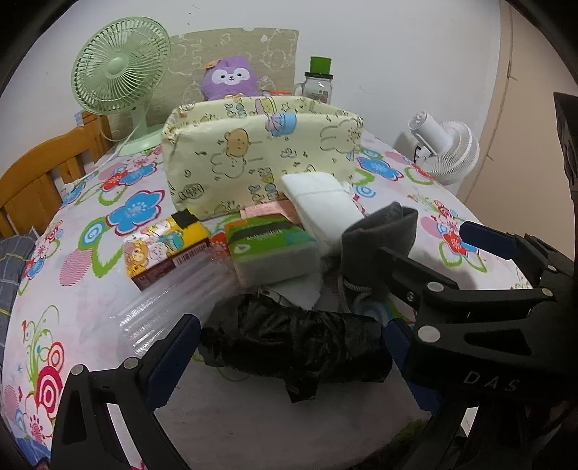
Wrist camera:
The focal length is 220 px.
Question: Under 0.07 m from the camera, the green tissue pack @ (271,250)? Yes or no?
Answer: No

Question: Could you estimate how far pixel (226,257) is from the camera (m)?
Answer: I'd say 0.181 m.

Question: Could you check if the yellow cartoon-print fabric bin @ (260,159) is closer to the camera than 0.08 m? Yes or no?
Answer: No

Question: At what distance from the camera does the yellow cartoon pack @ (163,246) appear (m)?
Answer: Around 0.153 m.

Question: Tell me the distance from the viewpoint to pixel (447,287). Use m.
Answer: Its depth is about 0.070 m.

